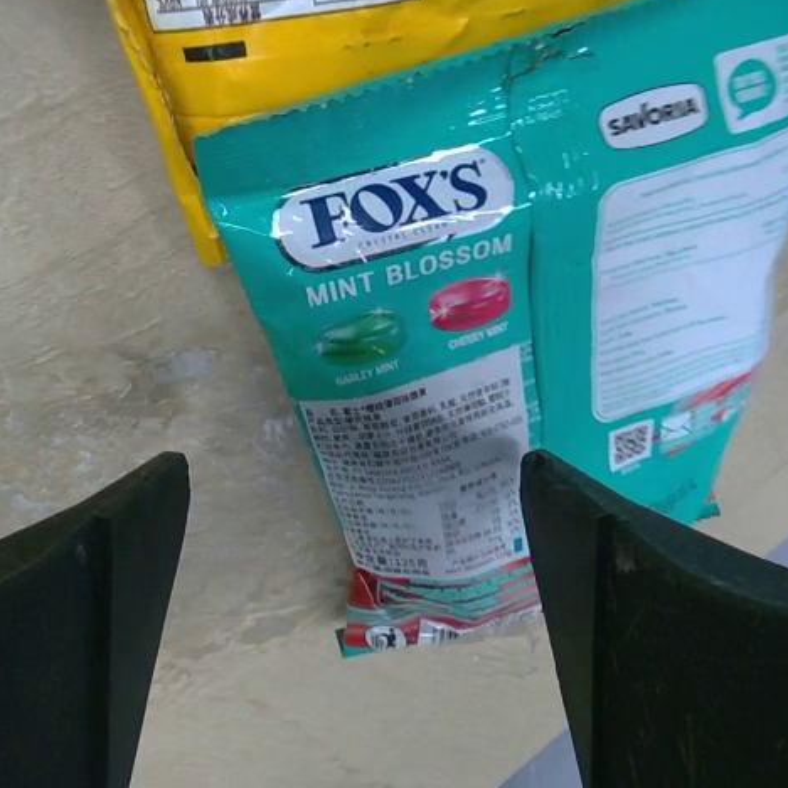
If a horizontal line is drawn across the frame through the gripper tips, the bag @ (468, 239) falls above it.
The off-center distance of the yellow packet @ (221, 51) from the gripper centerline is 2.0 centimetres left.
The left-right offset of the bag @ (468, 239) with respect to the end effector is 2.2 centimetres right.
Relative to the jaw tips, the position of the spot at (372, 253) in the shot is higher.
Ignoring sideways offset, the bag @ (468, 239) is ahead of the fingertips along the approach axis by 1.9 centimetres.
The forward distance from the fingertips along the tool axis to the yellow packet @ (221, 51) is 2.3 centimetres.
